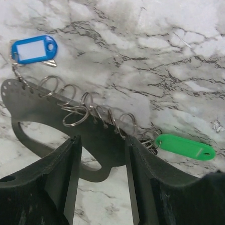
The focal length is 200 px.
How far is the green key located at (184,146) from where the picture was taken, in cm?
The camera is separated from the green key located at (184,146) by 16.8 cm.
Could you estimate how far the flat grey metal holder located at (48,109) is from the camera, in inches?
The flat grey metal holder located at (48,109) lies at roughly 7.7 in from the camera.
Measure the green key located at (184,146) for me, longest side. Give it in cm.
The object referred to as the green key located at (184,146) is roughly 5.0 cm long.
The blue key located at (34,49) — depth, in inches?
Measured from the camera, the blue key located at (34,49) is 7.2 in away.
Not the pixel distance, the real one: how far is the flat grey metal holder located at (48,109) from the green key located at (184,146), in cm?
Straight-line distance, the flat grey metal holder located at (48,109) to the green key located at (184,146): 13.2 cm.
